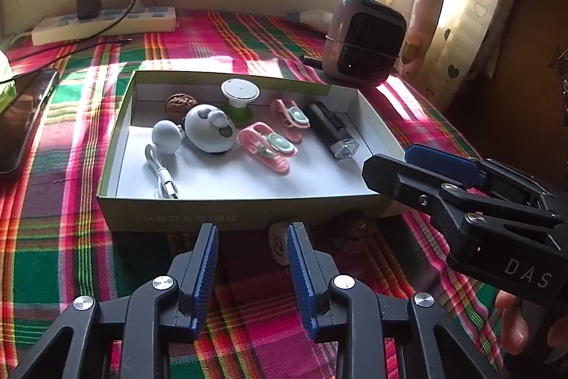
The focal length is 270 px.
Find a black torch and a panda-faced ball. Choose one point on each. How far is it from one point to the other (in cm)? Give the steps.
Black torch: pixel (333, 132), depth ≈ 24.2 cm
Panda-faced ball: pixel (208, 129), depth ≈ 21.0 cm
Offset in the image plane ≈ 11.1 cm
Depth offset = 24.2 − 21.0 = 3.2 cm
Straight-line distance = √(offset in the image plane² + depth offset²) = √(11.1² + 3.2²) = 11.6 cm
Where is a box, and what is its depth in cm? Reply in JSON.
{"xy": [235, 210], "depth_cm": 15.3}
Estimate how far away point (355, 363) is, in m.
0.045
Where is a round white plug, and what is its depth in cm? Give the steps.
Position in the image: (167, 136)
Edge pixels: (151, 137), (183, 137)
Size in pixels = 183 − 151 = 32 px
Actual size ≈ 2.4 cm
Distance from the camera = focal length × actual size ÷ size in pixels = 270 × 2.4 ÷ 32 = 20.2 cm
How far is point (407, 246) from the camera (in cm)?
19.2
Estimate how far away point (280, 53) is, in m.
0.407
